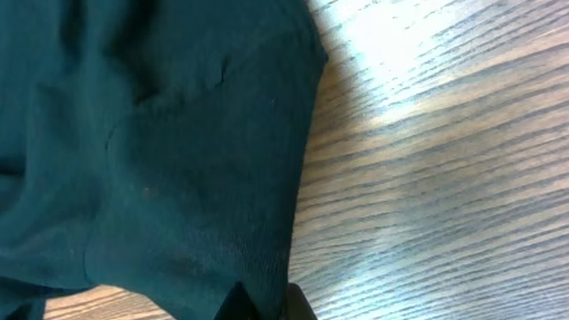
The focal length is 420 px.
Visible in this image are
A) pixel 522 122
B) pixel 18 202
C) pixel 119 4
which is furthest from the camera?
pixel 18 202

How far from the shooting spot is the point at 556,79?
19.9 cm

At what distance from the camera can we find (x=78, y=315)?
299 mm

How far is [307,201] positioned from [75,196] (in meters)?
0.146

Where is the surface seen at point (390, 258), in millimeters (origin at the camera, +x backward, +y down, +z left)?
(-233, 54, -58)

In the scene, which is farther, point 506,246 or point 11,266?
point 11,266

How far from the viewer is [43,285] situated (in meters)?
0.287

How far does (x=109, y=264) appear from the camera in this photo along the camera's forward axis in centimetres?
25.5

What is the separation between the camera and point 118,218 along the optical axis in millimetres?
250

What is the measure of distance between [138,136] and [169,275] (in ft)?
0.267

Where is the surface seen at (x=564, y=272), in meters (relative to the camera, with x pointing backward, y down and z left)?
(-0.212, 0.055, -0.137)

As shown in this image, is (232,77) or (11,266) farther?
(11,266)

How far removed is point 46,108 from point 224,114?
0.384 ft

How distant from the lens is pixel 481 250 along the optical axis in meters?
0.221

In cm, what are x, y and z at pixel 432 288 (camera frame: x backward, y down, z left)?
(-23.0, 6.9, -7.9)

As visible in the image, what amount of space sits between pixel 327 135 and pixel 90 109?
0.464 ft

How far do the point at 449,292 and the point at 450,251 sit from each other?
0.074 ft

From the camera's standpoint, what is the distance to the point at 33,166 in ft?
0.847

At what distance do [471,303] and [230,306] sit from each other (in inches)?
7.46

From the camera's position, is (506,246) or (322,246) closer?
(506,246)

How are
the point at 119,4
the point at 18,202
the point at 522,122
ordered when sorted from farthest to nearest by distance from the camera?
the point at 18,202 > the point at 119,4 > the point at 522,122

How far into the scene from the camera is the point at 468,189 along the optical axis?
21.7 cm

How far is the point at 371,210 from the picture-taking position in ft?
0.761
